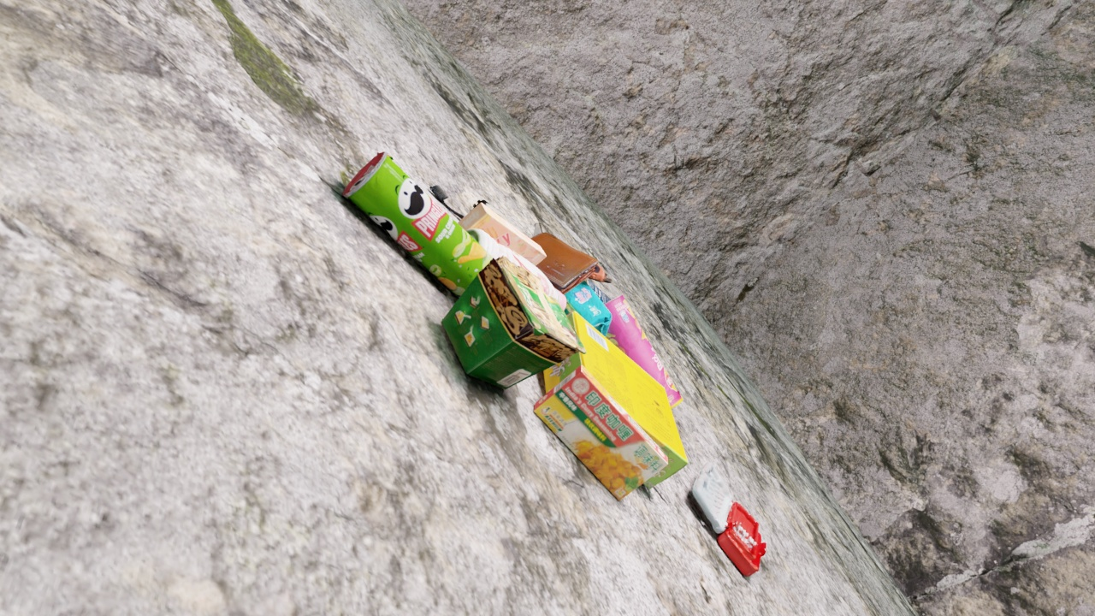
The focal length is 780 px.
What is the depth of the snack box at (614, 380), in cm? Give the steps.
Edge pixels: (573, 312), (654, 485)
Actual span ≈ 25.7 cm
Span in the image = sqrt((654 - 573)^2 + (485 - 312)^2) = 191 px
Distance = focal length * actual span / span in the image = 780 * 25.7 / 191 = 105.0 cm
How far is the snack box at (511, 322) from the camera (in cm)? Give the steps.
Edge pixels: (491, 260), (545, 369)
Actual span ≈ 13.5 cm
Span in the image = sqrt((545 - 491)^2 + (369 - 260)^2) = 122 px
Distance = focal length * actual span / span in the image = 780 * 13.5 / 122 = 86.3 cm
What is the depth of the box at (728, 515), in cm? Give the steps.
Edge pixels: (696, 479), (760, 564)
Actual span ≈ 16.9 cm
Span in the image = sqrt((760 - 696)^2 + (564 - 479)^2) = 106 px
Distance = focal length * actual span / span in the image = 780 * 16.9 / 106 = 124.4 cm
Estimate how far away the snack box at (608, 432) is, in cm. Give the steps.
Edge pixels: (555, 385), (647, 481)
Actual span ≈ 15.8 cm
Span in the image = sqrt((647 - 555)^2 + (481 - 385)^2) = 133 px
Distance = focal length * actual span / span in the image = 780 * 15.8 / 133 = 92.7 cm
